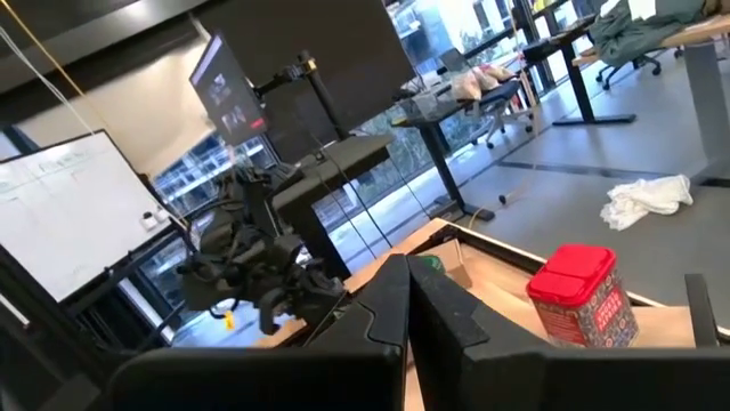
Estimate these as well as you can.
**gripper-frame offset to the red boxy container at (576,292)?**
In the end effector's own frame, reaching the red boxy container at (576,292) takes a move of 139 millimeters to the right, 98 millimeters down and 135 millimeters forward.

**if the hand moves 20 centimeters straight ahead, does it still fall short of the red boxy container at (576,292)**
no

